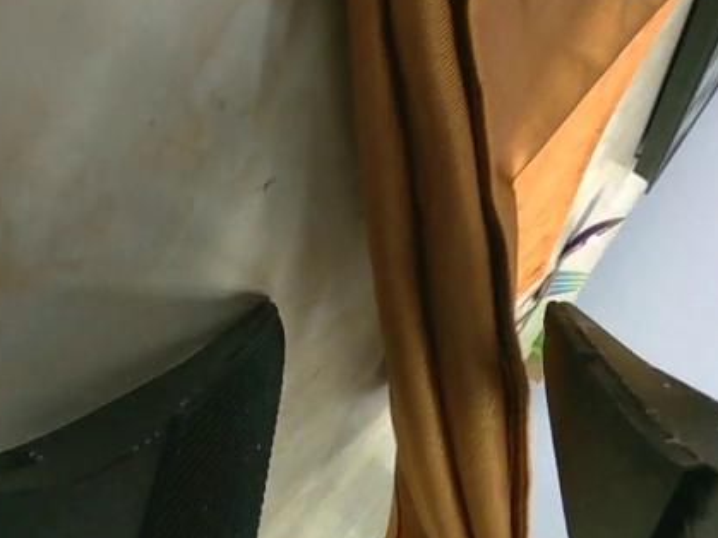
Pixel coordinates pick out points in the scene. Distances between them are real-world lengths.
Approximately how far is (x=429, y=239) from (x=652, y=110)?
0.405m

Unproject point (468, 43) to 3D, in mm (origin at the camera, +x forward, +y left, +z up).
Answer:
(115, -18, 36)

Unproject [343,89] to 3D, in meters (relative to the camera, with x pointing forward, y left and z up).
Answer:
(0.125, 0.002, 0.031)

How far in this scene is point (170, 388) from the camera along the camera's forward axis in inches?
3.98

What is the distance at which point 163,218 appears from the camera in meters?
0.105

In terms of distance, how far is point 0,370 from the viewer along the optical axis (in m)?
0.096

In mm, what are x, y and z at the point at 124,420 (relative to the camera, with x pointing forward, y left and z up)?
(91, 27, -18)

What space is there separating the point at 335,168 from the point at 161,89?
0.054 meters

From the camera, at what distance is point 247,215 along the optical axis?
4.87 inches

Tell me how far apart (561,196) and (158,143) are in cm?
25.8

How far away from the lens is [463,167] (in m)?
0.123

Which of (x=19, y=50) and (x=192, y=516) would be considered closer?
(x=19, y=50)

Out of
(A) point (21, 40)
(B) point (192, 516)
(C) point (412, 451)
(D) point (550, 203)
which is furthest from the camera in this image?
(D) point (550, 203)

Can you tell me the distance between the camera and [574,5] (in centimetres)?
18.4

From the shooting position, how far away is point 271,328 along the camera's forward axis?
0.137 metres

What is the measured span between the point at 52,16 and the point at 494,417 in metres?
0.119

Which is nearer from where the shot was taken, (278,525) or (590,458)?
(590,458)

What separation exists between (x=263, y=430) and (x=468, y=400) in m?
0.046

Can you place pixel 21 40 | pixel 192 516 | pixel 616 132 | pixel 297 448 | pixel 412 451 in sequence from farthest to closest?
pixel 616 132, pixel 297 448, pixel 412 451, pixel 192 516, pixel 21 40

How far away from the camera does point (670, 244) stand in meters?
0.856

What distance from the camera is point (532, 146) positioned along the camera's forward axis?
0.229 m

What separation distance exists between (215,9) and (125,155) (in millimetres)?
21

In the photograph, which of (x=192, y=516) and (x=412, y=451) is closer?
(x=192, y=516)
